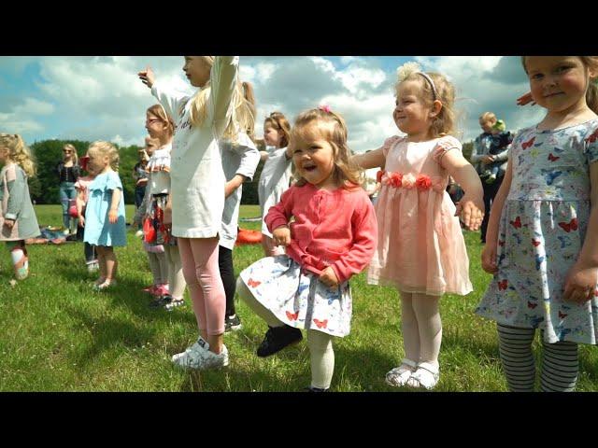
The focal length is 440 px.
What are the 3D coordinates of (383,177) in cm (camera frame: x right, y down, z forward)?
(55, -30, 287)

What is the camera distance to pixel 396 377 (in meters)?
2.81

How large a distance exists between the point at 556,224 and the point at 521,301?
38 cm

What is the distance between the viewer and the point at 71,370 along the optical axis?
2.88 meters

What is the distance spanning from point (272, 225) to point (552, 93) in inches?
58.3

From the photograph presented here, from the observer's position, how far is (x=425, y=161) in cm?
269

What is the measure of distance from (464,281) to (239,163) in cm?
212

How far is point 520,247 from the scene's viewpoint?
2.08m

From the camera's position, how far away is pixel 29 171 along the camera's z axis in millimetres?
6109

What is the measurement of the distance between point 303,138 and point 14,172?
16.8ft

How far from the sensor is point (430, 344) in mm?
2814

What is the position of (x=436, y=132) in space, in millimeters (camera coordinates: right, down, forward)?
(856, -571, 2758)

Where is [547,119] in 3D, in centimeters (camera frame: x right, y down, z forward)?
(117, -50, 210)

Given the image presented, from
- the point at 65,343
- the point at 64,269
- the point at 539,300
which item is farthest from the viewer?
the point at 64,269

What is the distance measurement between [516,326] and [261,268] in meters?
1.26

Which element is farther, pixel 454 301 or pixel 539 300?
pixel 454 301

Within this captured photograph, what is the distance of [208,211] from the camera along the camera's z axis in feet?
9.16

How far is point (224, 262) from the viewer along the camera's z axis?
3895 mm

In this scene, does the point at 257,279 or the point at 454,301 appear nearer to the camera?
the point at 257,279

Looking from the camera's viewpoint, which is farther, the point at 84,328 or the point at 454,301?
the point at 454,301

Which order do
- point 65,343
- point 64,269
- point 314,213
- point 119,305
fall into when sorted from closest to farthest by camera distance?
point 314,213
point 65,343
point 119,305
point 64,269

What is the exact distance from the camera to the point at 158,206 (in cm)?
454

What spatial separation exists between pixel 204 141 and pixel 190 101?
30 centimetres
